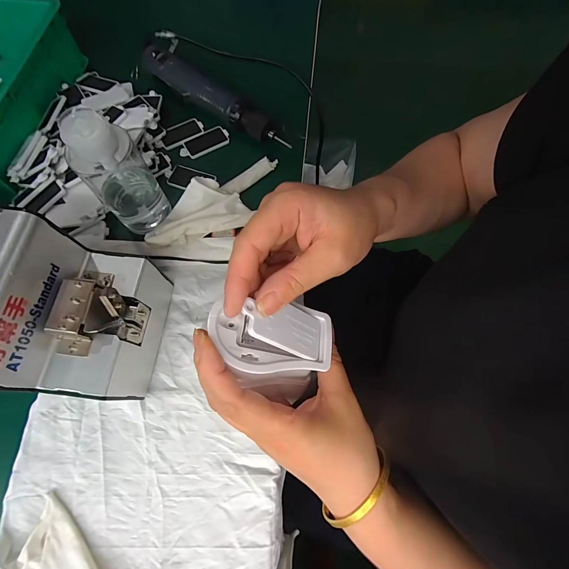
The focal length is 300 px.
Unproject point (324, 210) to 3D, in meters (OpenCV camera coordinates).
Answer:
(0.024, -0.045, 0.186)

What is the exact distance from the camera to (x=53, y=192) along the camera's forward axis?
36.4cm

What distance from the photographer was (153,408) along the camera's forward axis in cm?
30.9

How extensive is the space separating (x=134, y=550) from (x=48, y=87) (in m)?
0.567

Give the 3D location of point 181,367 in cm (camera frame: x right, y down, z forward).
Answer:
(-11.0, 8.8, 32.4)

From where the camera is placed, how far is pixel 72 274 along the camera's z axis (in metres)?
0.267

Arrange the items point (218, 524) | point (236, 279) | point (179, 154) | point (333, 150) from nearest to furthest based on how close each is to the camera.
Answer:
1. point (236, 279)
2. point (218, 524)
3. point (179, 154)
4. point (333, 150)

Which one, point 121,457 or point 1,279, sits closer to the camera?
point 1,279

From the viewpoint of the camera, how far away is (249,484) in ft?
0.935

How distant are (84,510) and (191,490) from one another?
98mm

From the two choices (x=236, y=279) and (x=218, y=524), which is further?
(x=218, y=524)

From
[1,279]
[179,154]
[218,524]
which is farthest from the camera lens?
[179,154]

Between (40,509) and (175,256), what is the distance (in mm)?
268

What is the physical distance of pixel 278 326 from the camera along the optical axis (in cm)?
20.0

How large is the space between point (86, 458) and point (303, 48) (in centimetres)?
80.9

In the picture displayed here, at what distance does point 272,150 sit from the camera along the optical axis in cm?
40.8

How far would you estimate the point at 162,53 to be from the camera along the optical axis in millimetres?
435

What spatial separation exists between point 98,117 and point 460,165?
344 millimetres

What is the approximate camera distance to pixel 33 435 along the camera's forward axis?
0.982 feet

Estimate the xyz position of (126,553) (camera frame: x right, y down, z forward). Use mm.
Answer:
(-140, 238, 269)

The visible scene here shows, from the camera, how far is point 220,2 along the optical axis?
0.602 meters

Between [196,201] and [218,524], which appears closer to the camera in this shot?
[218,524]

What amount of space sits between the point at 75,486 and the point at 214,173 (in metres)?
0.374
